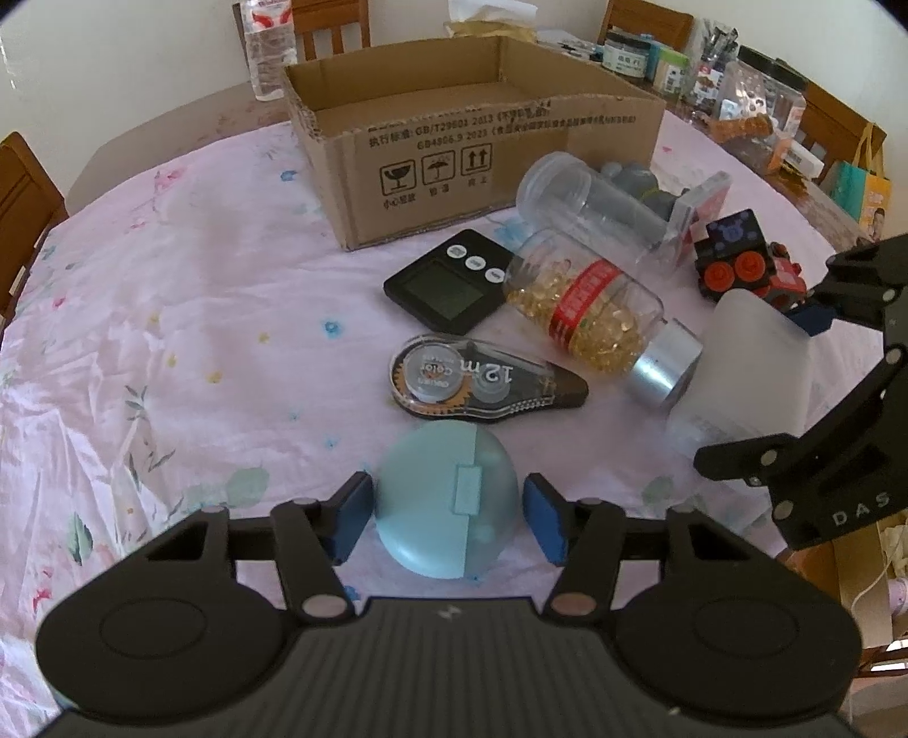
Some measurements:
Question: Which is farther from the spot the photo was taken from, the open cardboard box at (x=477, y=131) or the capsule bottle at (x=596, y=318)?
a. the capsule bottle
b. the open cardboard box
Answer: b

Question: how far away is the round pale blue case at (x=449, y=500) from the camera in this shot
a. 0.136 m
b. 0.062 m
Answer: a

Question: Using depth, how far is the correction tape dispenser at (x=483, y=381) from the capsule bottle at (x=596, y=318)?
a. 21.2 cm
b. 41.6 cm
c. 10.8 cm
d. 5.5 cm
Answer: d

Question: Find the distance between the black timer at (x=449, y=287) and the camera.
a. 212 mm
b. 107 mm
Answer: a

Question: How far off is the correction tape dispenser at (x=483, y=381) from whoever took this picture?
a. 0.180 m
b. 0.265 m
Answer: a

